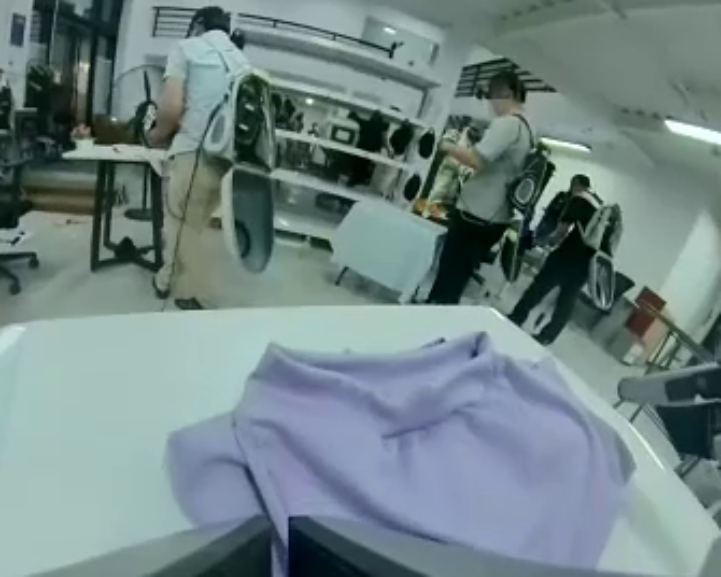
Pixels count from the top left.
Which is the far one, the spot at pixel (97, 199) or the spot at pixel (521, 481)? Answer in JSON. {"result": "spot at pixel (97, 199)"}
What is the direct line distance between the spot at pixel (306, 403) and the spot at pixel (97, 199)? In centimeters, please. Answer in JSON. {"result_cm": 207.9}
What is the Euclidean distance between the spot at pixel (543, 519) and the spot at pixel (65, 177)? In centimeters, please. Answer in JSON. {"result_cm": 447.6}
